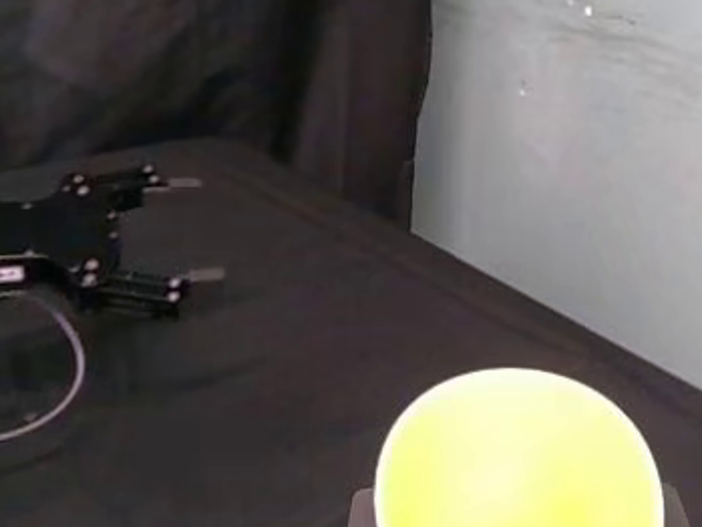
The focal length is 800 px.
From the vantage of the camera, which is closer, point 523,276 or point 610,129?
point 610,129

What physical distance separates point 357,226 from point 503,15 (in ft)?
1.180

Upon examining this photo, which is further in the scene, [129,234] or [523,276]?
[523,276]

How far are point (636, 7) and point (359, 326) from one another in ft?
1.489

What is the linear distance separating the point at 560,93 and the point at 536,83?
0.125 ft

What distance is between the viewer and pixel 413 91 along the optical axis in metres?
0.924

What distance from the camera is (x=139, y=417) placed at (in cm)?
50.5

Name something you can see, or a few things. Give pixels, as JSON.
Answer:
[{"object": "yellow-green cup", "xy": [517, 507]}]

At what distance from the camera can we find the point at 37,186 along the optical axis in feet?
2.727

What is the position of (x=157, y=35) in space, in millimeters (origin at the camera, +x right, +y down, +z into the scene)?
(-200, -241, 870)

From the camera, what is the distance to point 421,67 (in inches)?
36.05

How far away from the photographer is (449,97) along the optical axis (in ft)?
3.426

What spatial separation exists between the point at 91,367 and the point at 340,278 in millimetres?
204

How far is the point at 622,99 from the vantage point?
81.5cm

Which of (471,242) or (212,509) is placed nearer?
(212,509)

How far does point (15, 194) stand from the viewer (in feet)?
2.662

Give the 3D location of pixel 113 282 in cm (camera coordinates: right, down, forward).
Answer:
(-12.3, 1.0, 43.8)

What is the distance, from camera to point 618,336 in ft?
2.969
